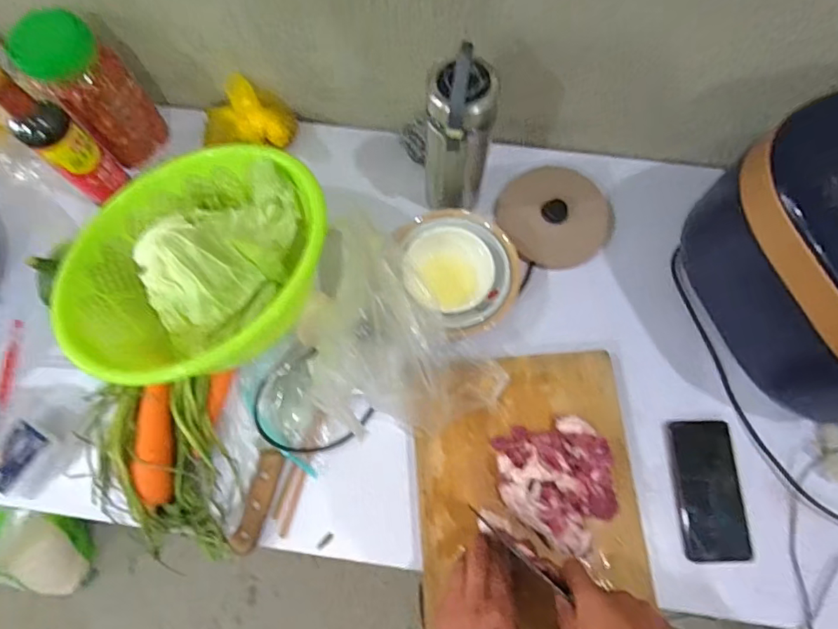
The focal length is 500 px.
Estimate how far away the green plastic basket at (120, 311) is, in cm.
58.9
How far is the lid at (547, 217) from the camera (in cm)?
71.3
